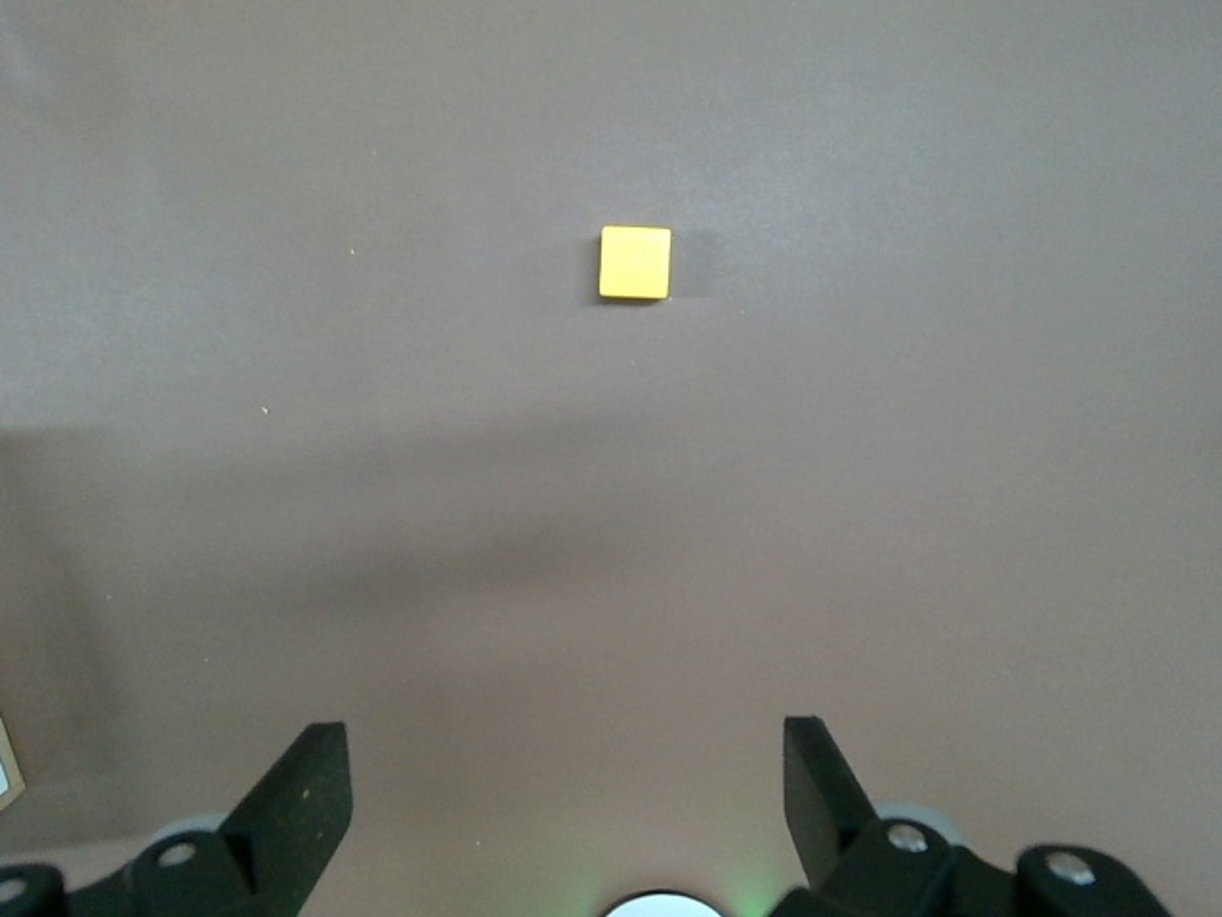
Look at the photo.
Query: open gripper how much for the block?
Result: roughly 5.3 cm
